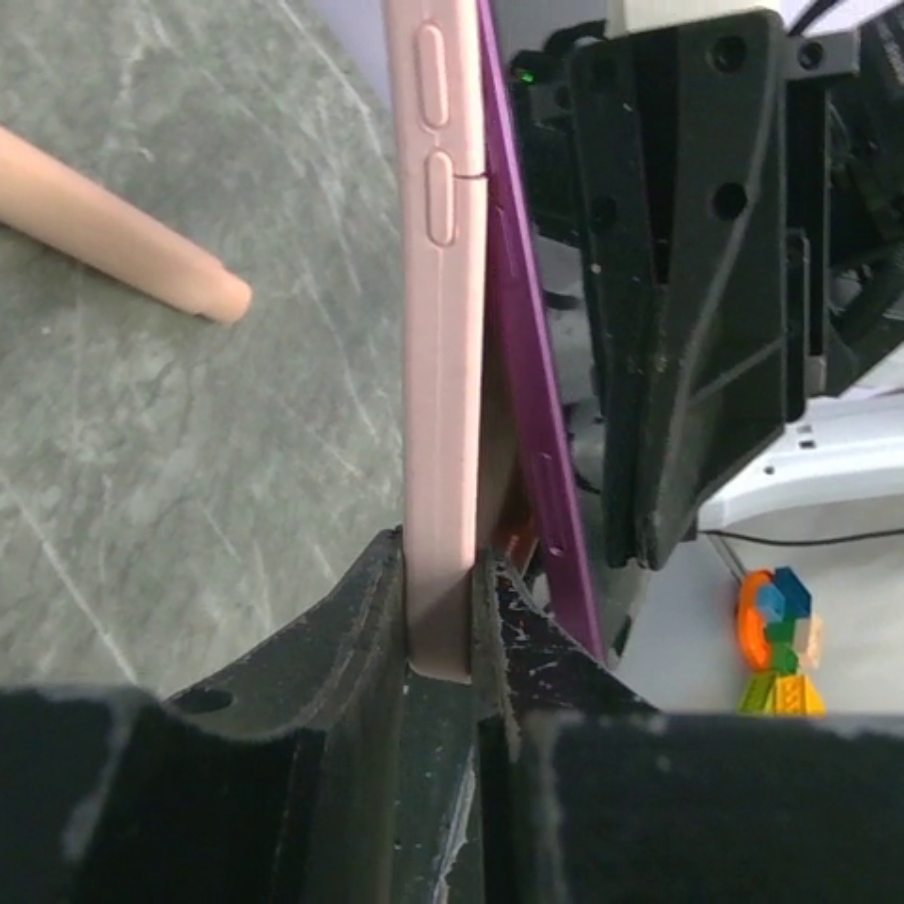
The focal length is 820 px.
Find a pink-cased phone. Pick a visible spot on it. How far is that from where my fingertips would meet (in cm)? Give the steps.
Where the fingertips would meet: at (444, 552), depth ~ 14.9 cm
Pink-cased phone: at (432, 123), depth ~ 10.2 cm
Forward = object depth - fingertip depth = 10.2 - 14.9 = -4.7 cm
Right of the fingertips ~ 0.0 cm
Down from the fingertips ~ -5.9 cm
Distance = sqrt(forward**2 + right**2 + down**2) = sqrt((-4.7)**2 + 0.0**2 + (-5.9)**2) = 7.5 cm
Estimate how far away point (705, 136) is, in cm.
18.0
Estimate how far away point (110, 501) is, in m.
0.341
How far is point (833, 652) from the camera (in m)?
1.292
